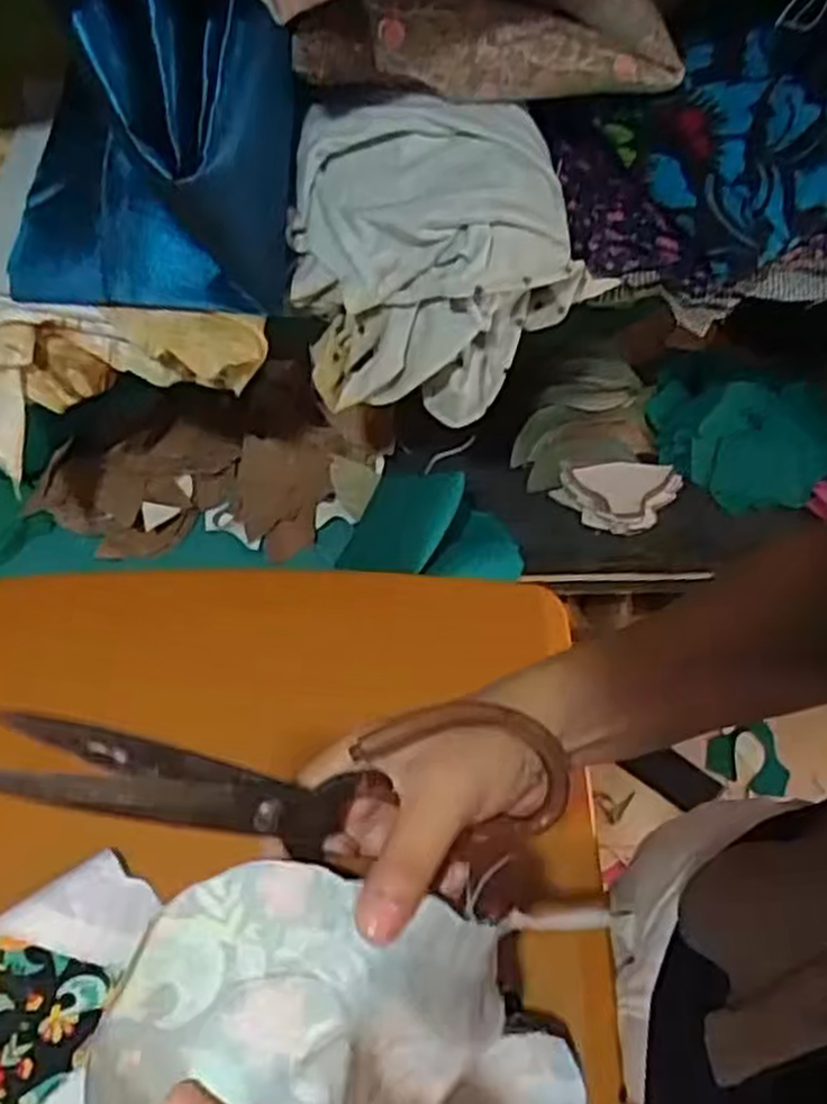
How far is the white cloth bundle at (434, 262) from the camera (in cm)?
61.4
